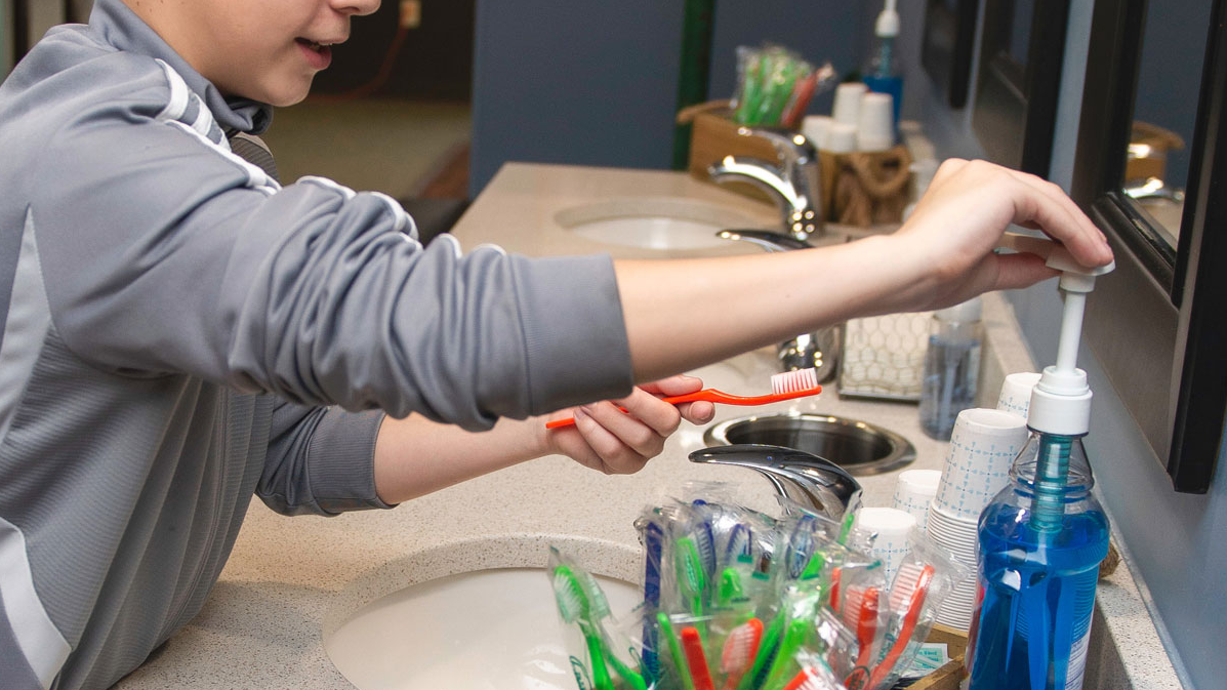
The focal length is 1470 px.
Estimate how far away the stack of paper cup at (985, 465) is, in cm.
98.4
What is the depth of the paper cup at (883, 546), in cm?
93.1
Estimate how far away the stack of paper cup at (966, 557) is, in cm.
99.1
